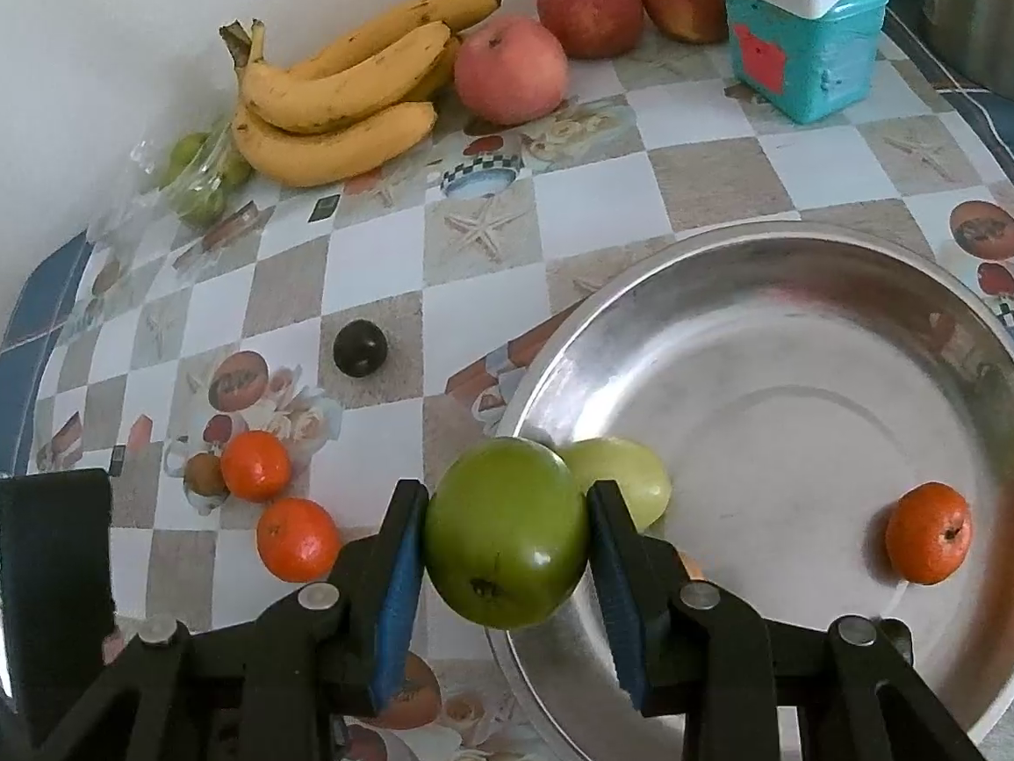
Vertical direction in the photo, the orange seen at (927, 532) to the dark plum seen at (359, 348): up.
In the image, the green apple seen at (507, 531) is, relative to the steel bowl seen at (811, 315), on the left.
The side of the image the dark plum seen at (359, 348) must move toward to reach the steel bowl seen at (811, 315) is the right.
The horizontal direction the orange seen at (927, 532) must move in the image to reach the green apple seen at (507, 531) is left.
toward the orange seen at (927, 532), the camera-relative depth direction for the steel bowl seen at (811, 315): closer
In distance from the camera, the steel bowl seen at (811, 315) compared with the green apple seen at (507, 531) is farther.
the depth move for the dark plum seen at (359, 348) to reach the orange seen at (927, 532), relative to the camera, is closer
The vertical direction in the picture that takes the green apple seen at (507, 531) to the steel bowl seen at (811, 315) is up.
